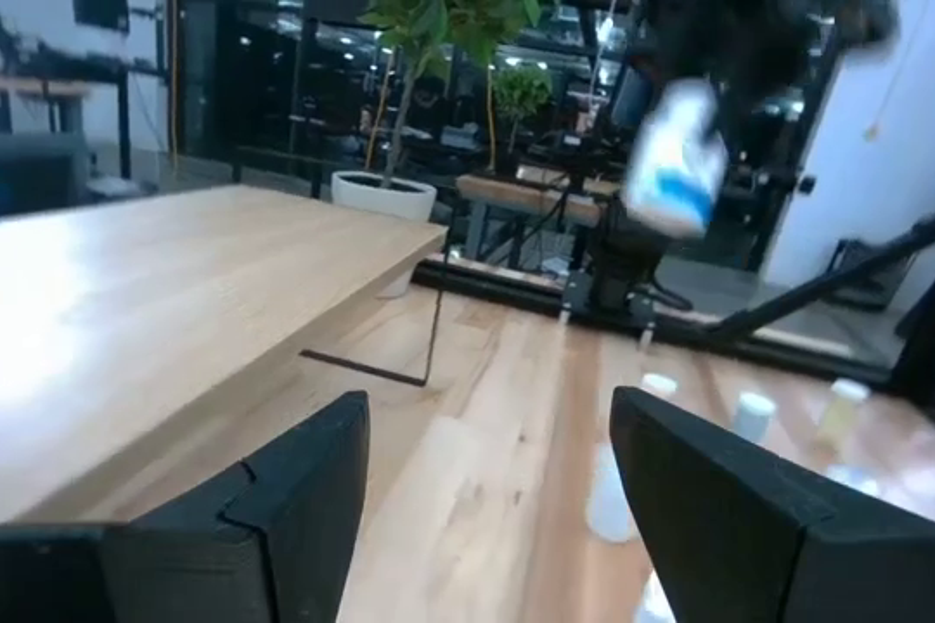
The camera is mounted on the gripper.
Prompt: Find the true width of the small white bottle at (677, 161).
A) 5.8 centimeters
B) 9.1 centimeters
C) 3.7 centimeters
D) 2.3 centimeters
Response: A

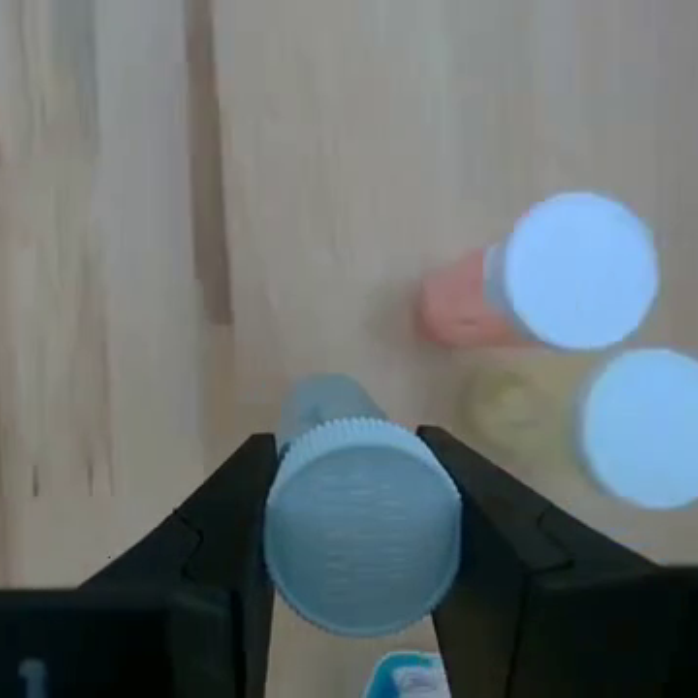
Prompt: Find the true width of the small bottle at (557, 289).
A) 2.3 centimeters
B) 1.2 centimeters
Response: A

